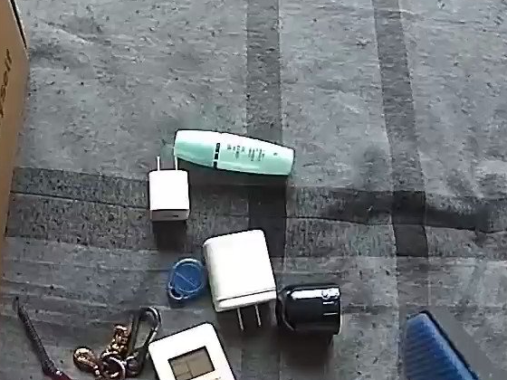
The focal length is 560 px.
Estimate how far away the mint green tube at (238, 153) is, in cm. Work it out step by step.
True span ≈ 8.8 cm
Endpoints: (175, 144), (292, 161)
Span in the image = √((292 − 175)² + (161 − 144)²) = 118 px
Distance from the camera = focal length × true span ÷ span in the image = 560 × 8.8 ÷ 118 = 41.8 cm
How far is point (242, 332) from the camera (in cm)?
38.0
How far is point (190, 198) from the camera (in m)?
0.413
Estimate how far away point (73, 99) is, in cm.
43.4
